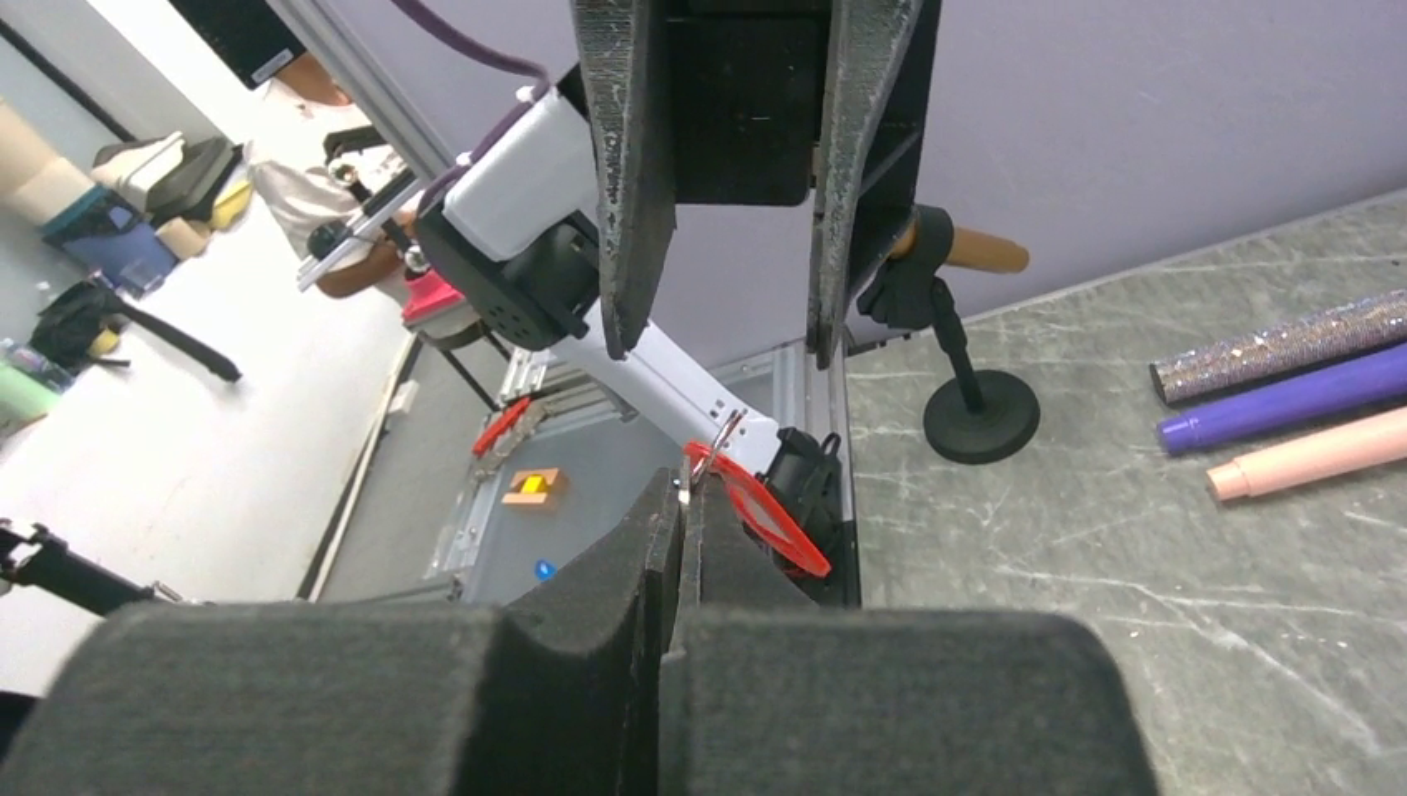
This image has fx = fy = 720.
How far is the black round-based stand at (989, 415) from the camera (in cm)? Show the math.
Physical size ≈ 10.8 cm
Endpoints: (927, 435), (1038, 400)
Size in pixels = √((1038 − 927)² + (435 − 400)²) = 116 px
Distance from the camera = focal length × physical size / size in pixels = 720 × 10.8 / 116 = 67.0 cm
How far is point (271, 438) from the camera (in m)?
2.518
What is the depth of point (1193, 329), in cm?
67.5
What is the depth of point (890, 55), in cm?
14.7
